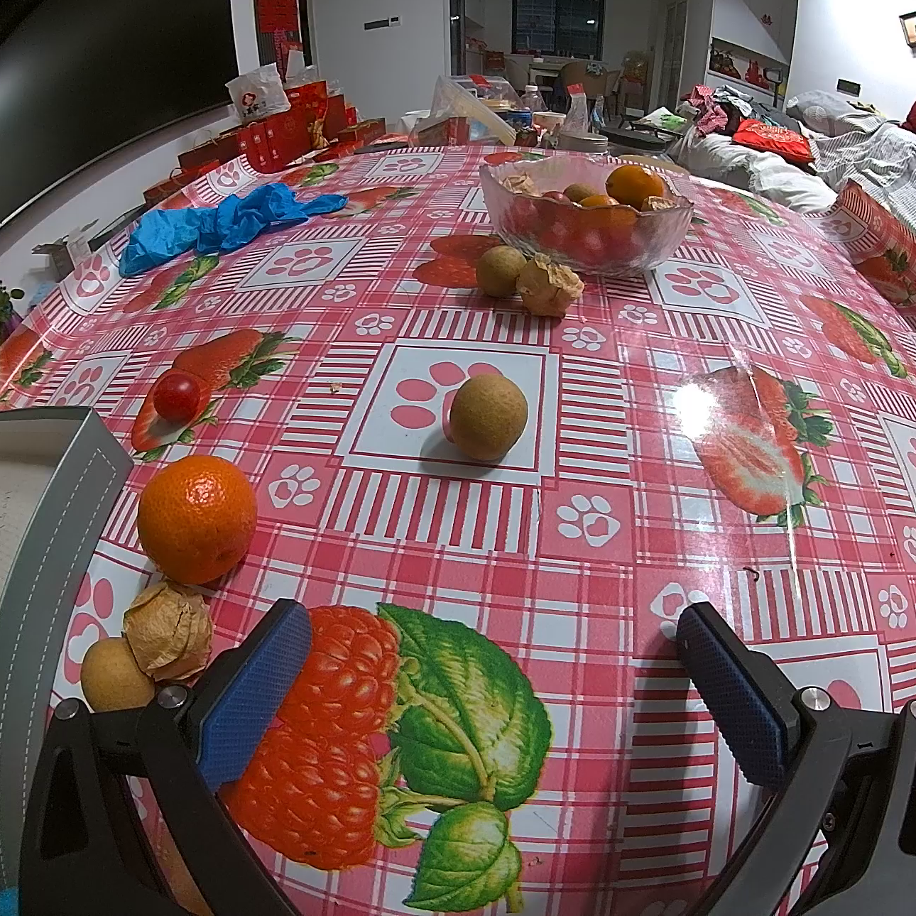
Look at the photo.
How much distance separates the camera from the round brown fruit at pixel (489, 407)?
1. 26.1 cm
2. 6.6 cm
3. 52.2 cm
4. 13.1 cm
4
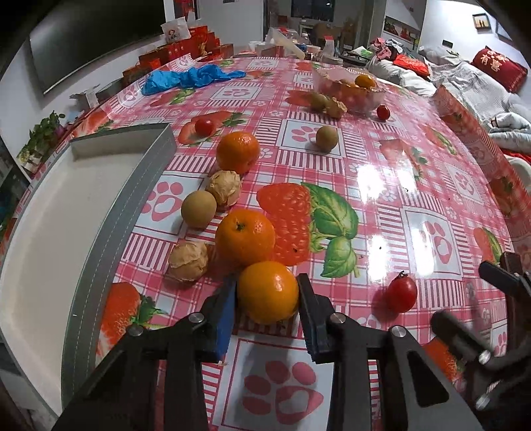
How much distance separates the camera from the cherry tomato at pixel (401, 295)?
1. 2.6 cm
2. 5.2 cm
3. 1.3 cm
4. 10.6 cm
4
